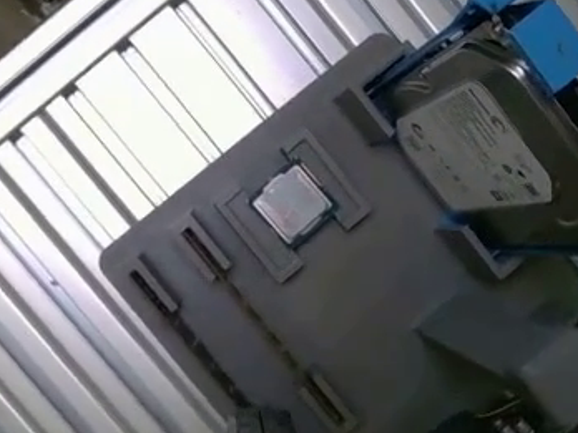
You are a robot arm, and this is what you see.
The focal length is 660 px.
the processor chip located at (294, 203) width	33 millimetres
